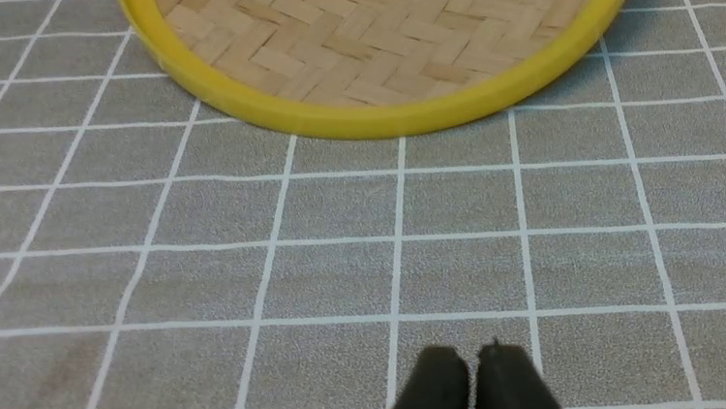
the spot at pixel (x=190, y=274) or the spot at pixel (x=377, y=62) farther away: spot at pixel (x=377, y=62)
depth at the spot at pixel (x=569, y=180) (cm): 34.2
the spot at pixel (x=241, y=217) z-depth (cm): 34.7
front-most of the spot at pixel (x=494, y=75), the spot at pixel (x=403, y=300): spot at pixel (x=403, y=300)
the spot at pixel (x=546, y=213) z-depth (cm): 32.9
